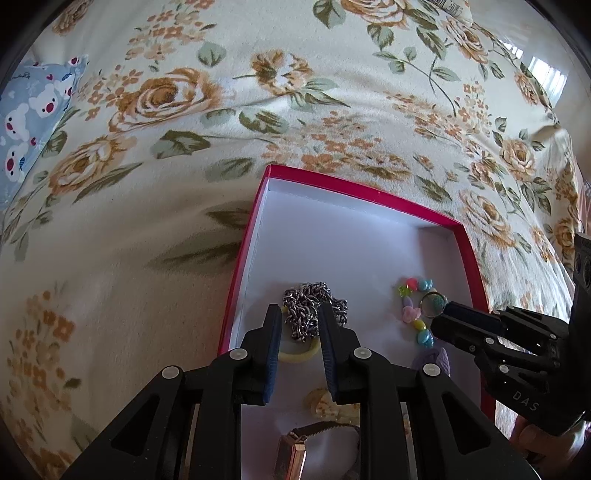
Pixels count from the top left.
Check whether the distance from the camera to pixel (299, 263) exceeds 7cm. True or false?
True.
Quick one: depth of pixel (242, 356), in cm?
7.7cm.
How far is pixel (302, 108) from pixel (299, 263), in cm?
26.8cm.
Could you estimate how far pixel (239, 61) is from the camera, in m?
0.247m.
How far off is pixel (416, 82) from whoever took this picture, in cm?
30.6cm.
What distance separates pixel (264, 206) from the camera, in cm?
18.0cm.
